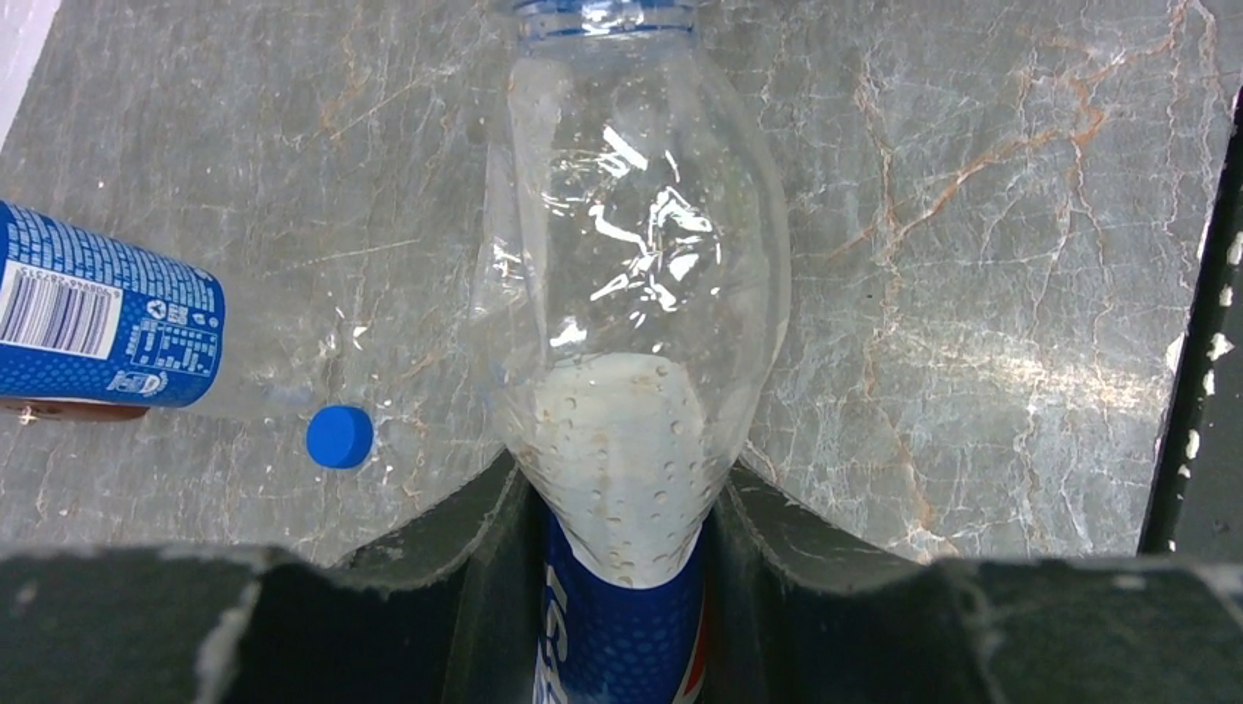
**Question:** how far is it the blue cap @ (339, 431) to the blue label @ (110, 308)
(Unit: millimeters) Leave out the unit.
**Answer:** 105

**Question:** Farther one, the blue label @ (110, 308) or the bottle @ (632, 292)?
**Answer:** blue label

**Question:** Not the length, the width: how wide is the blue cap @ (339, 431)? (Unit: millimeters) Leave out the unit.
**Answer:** 31

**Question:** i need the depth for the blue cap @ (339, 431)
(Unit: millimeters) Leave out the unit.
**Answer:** 297

